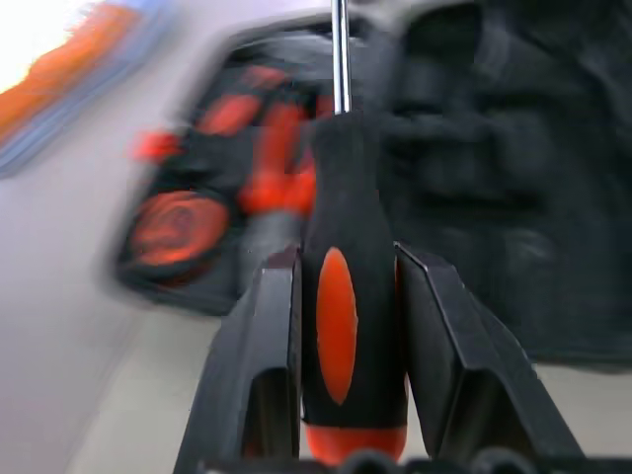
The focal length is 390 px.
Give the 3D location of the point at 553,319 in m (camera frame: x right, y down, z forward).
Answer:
(0.093, 0.032, 0.151)

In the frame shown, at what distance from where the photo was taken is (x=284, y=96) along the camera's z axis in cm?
25.8

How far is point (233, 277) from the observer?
19.5 centimetres

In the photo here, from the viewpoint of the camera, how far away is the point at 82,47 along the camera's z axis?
381 mm

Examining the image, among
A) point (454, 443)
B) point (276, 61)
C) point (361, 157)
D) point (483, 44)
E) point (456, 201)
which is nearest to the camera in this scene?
point (454, 443)

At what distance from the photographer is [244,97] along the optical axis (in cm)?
26.3

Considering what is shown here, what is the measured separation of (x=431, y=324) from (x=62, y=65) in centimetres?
44.7

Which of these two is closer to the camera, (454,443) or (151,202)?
(454,443)

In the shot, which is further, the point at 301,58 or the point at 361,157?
the point at 301,58

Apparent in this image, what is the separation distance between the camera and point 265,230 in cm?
20.6

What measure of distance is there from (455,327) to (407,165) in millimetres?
154

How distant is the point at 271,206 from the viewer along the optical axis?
0.692 ft

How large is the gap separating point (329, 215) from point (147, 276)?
0.153m

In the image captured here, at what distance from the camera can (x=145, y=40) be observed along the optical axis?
0.418 meters

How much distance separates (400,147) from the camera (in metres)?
0.211

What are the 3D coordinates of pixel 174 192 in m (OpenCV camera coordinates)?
(-0.084, -0.028, 0.234)

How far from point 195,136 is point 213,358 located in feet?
0.720

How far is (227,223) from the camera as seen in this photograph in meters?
0.215

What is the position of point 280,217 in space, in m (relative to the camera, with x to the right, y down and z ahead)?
(-0.018, -0.011, 0.206)

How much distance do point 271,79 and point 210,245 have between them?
0.430 ft

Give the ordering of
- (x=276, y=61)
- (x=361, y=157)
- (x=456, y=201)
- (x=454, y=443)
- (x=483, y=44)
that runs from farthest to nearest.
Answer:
1. (x=276, y=61)
2. (x=483, y=44)
3. (x=456, y=201)
4. (x=361, y=157)
5. (x=454, y=443)

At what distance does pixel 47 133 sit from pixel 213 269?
11.72 inches

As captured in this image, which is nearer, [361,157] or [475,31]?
[361,157]
